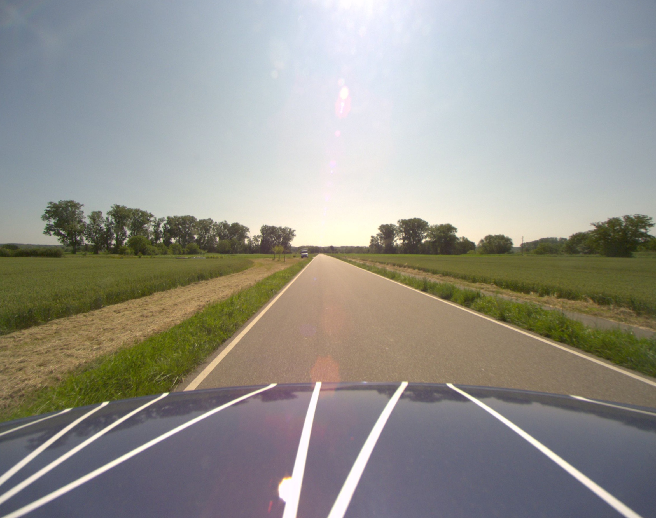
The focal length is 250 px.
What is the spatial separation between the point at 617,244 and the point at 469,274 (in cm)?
9825

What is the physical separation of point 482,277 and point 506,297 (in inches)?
215

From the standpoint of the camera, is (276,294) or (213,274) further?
(213,274)

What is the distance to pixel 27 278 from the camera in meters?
15.2

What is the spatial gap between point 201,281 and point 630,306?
66.6ft

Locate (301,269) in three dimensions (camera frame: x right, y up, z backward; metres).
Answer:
(-2.50, -0.91, -23.28)

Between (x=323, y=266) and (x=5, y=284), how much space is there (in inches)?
882

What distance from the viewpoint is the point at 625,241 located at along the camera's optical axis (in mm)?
78092

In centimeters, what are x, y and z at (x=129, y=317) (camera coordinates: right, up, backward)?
(-647, -189, -807)

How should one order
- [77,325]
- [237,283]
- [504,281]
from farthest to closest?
[237,283], [504,281], [77,325]

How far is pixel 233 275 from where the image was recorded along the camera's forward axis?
22.7 meters

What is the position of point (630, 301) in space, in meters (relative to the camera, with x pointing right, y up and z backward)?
(9.46, -1.33, -8.37)

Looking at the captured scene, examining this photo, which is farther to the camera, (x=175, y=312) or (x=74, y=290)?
(x=74, y=290)

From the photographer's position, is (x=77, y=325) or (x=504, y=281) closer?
(x=77, y=325)

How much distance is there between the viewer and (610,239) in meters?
79.2

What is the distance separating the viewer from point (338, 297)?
9.25 metres

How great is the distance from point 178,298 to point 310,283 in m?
6.36

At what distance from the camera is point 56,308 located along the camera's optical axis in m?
7.86

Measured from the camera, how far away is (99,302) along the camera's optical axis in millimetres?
9020

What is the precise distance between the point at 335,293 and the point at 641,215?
11370 cm

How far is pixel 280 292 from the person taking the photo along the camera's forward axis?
35.7 feet

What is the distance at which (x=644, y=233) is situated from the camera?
75166 mm

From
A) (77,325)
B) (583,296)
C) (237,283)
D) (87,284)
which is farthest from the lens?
(237,283)
